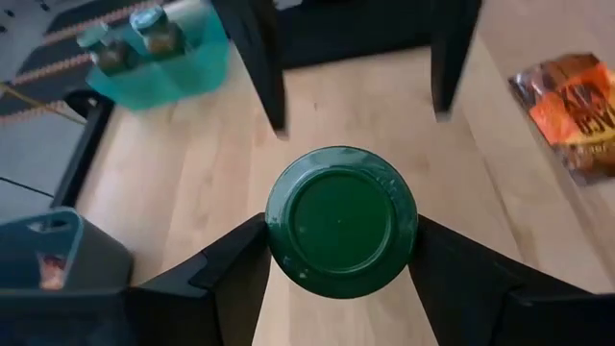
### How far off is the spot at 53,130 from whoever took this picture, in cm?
220.6 centimeters.

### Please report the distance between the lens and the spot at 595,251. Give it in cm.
22.3 centimeters.

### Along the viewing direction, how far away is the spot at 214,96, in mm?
444 millimeters.

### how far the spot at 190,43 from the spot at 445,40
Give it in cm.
43.0 centimeters.

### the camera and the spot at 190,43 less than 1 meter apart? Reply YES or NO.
YES.

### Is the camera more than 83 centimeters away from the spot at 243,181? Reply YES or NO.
NO.

